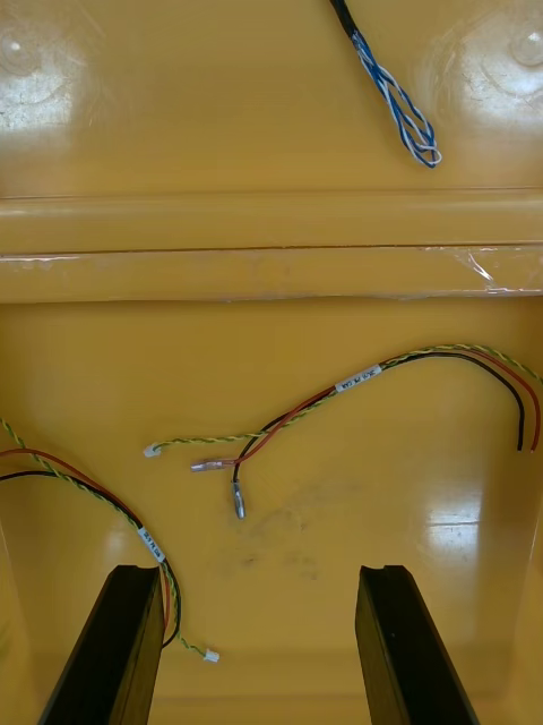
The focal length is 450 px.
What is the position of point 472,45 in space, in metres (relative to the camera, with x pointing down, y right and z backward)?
(-0.128, 0.085, -0.179)

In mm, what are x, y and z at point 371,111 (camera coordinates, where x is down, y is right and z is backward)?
(-105, 46, -185)

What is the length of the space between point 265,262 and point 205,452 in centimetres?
12.4

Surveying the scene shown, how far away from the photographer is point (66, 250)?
0.139m

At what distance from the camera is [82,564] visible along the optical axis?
0.826ft

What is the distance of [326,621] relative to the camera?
267 mm

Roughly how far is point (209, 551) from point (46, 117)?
22.7cm

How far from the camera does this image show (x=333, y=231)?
0.138m

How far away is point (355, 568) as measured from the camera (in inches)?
10.06

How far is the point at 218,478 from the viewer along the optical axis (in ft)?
0.775

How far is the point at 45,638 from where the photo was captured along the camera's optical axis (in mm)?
269

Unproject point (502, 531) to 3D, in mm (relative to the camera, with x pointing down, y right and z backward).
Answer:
(96, 136, -250)

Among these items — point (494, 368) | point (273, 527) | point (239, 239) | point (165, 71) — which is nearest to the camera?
point (239, 239)

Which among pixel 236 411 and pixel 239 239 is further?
pixel 236 411

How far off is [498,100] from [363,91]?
5.7 cm

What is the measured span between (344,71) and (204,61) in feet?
0.188

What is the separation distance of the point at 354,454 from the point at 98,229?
0.539 feet

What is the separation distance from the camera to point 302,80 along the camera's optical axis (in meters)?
0.182

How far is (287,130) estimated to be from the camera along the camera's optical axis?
0.187 metres

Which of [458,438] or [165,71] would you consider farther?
[458,438]

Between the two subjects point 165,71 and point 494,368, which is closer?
point 165,71

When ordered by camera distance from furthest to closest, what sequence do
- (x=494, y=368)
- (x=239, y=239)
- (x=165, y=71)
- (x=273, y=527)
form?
(x=273, y=527) > (x=494, y=368) > (x=165, y=71) > (x=239, y=239)

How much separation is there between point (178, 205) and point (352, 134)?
0.313ft
